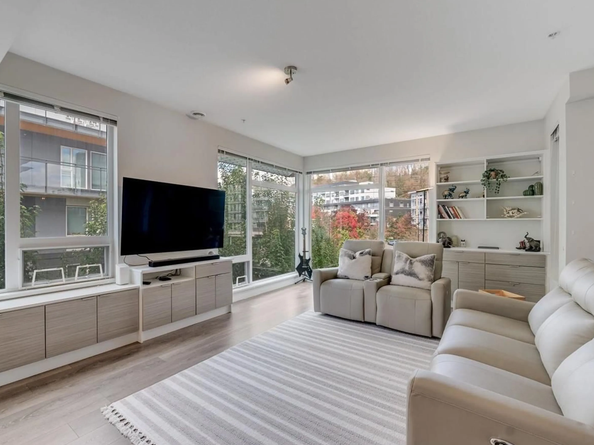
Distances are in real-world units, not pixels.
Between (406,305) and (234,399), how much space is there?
203cm

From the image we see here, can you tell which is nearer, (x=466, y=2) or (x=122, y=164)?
(x=466, y=2)

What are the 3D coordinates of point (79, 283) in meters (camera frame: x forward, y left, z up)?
(2.77, 2.16, -0.61)

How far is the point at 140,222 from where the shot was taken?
3058 millimetres

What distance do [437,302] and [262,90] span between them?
9.34 feet

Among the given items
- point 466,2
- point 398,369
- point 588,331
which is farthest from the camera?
point 398,369

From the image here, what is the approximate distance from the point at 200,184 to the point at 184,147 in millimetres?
529

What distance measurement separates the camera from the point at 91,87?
9.51 ft

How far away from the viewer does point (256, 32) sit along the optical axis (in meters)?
2.18

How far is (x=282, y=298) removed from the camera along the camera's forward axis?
4.68m

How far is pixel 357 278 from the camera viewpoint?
3.74m

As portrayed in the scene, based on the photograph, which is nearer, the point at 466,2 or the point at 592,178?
the point at 466,2

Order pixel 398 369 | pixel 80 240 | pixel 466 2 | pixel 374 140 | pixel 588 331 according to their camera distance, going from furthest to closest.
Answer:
pixel 374 140 > pixel 80 240 > pixel 398 369 > pixel 466 2 > pixel 588 331

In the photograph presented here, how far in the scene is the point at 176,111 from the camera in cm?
369

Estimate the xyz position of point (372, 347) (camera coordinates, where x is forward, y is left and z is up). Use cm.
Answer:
(279, -71, -120)

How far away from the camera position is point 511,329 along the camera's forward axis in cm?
201

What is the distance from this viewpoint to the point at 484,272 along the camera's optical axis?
4.16 m

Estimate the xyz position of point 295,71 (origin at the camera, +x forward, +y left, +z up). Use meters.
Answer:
(2.77, 0.02, 1.39)

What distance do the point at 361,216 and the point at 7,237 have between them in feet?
16.4

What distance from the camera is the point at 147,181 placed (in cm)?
311

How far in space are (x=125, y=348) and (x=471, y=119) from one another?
5.08m

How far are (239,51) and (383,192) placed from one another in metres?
3.80

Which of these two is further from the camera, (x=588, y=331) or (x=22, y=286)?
(x=22, y=286)
